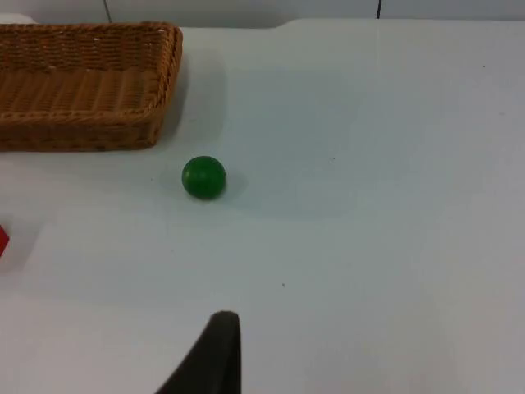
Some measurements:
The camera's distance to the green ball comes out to 0.496 m.
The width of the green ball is 0.043 m.
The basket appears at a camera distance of 0.635 m.
